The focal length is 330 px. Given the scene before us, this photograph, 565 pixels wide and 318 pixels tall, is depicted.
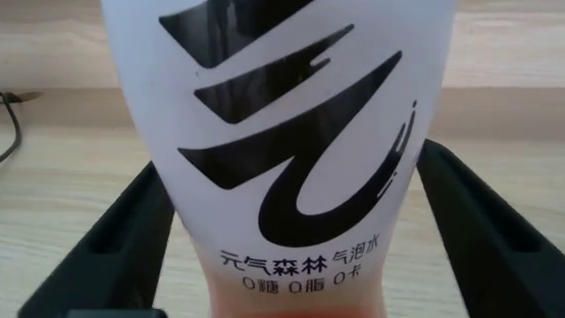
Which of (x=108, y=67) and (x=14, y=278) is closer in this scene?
(x=14, y=278)

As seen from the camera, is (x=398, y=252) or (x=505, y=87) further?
(x=505, y=87)

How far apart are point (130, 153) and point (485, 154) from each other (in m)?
0.347

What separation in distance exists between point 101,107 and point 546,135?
1.729ft

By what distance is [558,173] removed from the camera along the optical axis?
10.80 inches

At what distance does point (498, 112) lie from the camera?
1.181ft

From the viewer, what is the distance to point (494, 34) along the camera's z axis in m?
0.381

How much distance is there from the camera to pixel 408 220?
0.783 feet

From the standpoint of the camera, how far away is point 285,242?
74 mm

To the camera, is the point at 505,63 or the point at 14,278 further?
the point at 505,63

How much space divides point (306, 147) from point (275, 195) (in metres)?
0.013

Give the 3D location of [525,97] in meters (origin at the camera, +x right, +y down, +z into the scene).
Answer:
(0.278, -0.071, 0.385)

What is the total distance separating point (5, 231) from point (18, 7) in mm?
405

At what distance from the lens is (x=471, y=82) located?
41.4cm

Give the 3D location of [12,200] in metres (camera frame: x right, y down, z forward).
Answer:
(-0.242, 0.037, 0.292)

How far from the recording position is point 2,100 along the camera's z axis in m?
0.516

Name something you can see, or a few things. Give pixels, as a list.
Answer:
- bottle [290, 136]

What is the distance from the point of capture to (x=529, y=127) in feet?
1.086
